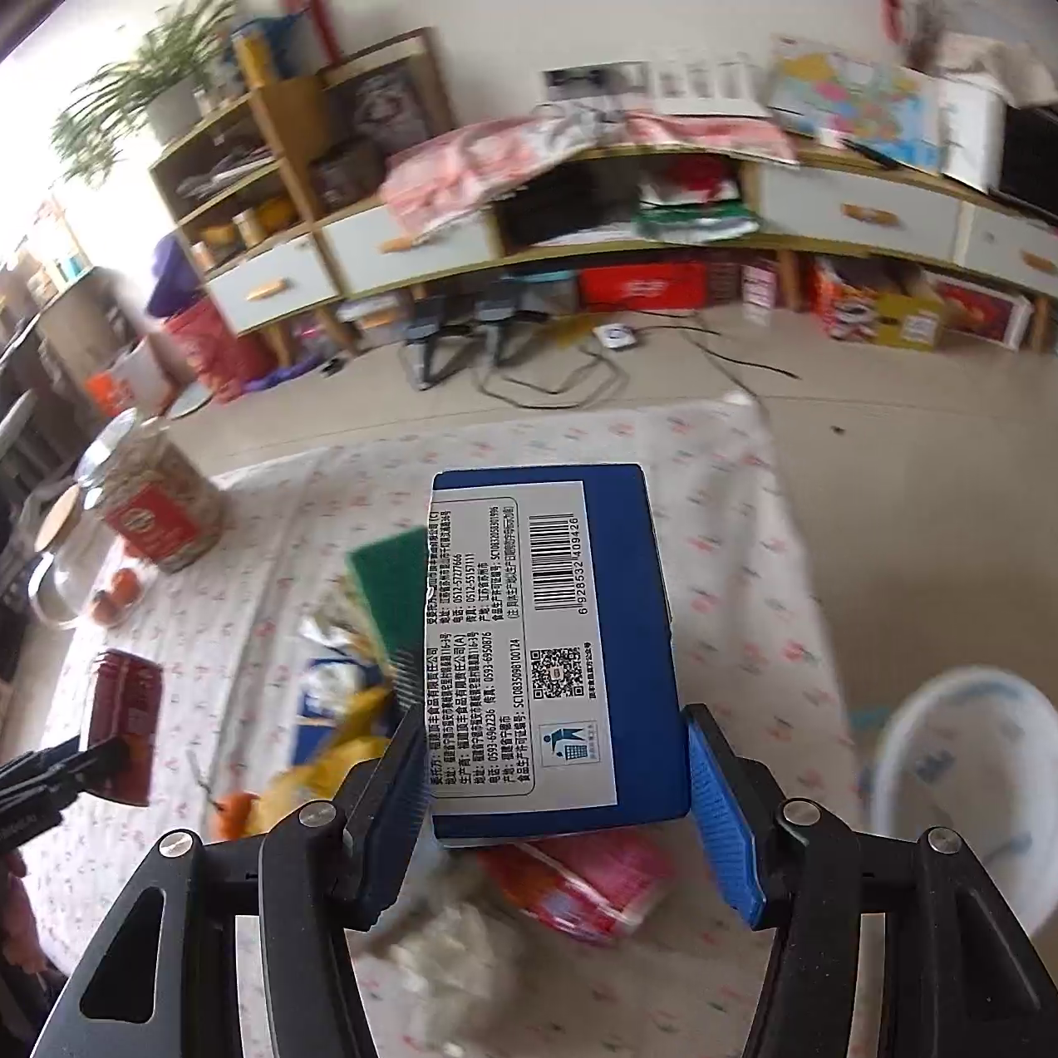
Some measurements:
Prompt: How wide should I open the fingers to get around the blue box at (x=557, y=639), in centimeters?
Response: 5.5

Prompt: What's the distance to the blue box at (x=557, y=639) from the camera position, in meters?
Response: 0.112

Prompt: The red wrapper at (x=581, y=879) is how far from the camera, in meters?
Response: 0.197

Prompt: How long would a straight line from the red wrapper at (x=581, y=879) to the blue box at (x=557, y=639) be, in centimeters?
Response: 14.5

